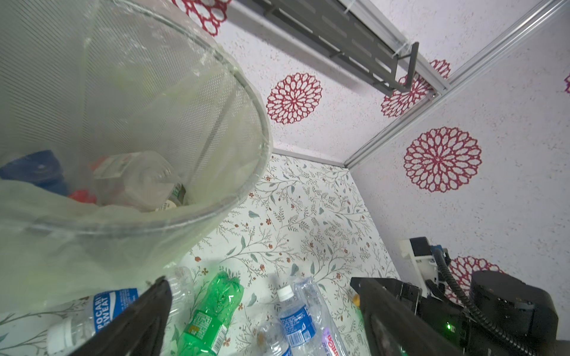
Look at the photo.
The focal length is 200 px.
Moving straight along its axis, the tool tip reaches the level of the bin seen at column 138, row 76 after 24.0 centimetres.
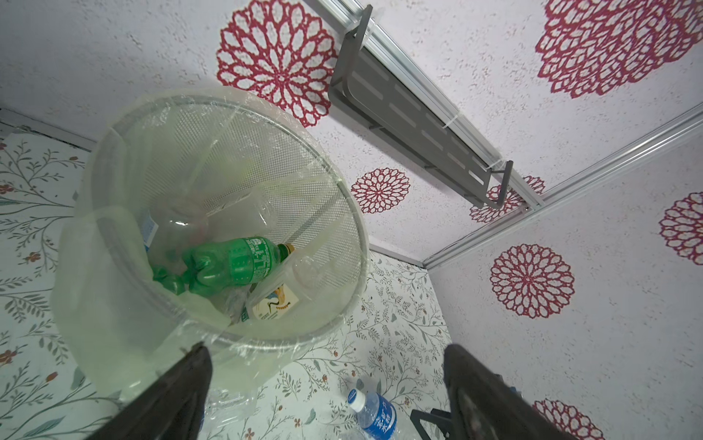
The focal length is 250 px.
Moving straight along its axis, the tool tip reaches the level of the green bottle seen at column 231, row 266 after 18.5 centimetres.
